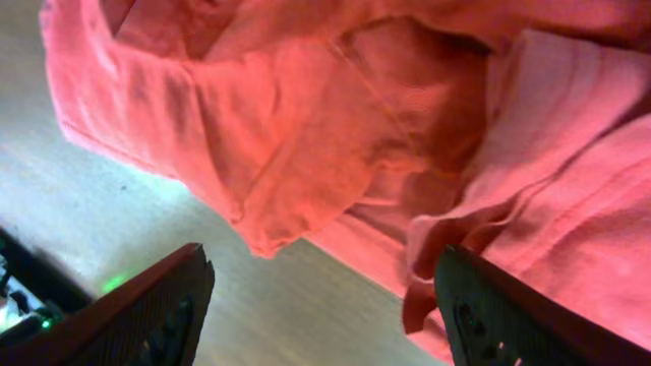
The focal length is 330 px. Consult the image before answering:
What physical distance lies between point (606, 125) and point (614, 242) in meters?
0.045

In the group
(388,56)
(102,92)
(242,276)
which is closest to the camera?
(388,56)

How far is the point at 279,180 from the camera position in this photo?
6.78 inches

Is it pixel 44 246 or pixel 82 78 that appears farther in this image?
pixel 44 246

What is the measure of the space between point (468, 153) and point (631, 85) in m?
0.051

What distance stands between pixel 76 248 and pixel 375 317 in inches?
12.59

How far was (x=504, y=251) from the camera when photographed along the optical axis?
0.421ft

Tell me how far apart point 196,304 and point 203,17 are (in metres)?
0.123

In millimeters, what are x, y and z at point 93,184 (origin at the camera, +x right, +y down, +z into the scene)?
(-201, 2, 287)

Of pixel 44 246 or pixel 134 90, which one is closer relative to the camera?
pixel 134 90

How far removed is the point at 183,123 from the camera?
0.603 feet

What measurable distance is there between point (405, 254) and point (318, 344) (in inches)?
4.68

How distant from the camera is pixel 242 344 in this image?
272 mm

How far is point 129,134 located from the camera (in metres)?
0.199

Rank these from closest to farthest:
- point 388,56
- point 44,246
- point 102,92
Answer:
point 388,56 < point 102,92 < point 44,246

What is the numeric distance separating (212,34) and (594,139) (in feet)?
0.501

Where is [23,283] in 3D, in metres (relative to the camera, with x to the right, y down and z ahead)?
(-0.345, 0.117, 0.379)

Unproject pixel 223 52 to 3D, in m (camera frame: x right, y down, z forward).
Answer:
(-0.045, -0.059, 0.149)

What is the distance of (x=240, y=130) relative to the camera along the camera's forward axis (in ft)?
0.577

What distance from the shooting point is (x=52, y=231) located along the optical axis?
0.351 metres

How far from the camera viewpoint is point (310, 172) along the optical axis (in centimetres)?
16.3

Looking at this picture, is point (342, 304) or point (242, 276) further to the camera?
point (242, 276)

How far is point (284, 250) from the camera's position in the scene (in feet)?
0.715
